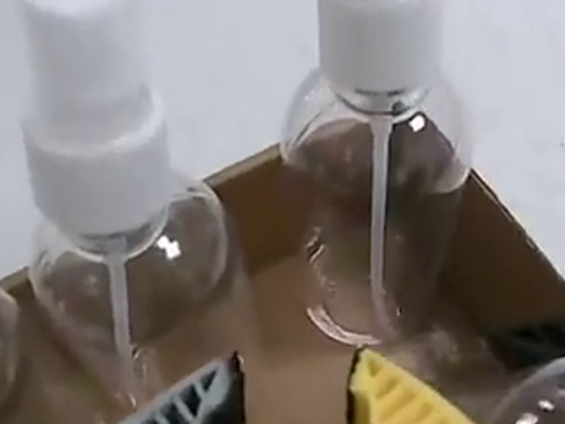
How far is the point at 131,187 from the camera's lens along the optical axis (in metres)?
0.139

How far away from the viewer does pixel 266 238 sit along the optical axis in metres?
0.240

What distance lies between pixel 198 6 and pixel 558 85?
0.143 metres

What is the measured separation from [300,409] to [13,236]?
0.110 metres

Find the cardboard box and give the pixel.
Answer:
(516,254)

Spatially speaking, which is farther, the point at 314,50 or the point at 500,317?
the point at 314,50

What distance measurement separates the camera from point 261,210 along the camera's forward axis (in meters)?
0.230

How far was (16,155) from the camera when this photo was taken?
27.9 cm

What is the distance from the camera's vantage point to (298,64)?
30.3 cm

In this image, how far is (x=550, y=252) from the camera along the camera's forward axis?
0.838ft

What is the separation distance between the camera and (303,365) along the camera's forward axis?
0.759ft

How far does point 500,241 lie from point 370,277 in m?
0.037

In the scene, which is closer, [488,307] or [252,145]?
[488,307]

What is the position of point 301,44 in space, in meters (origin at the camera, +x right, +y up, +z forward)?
(0.008, 0.064, 0.309)

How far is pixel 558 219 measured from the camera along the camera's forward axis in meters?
0.262

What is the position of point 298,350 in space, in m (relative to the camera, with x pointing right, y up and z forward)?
(0.005, -0.041, 0.234)

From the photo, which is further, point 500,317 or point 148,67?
point 148,67

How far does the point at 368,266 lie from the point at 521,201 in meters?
0.092
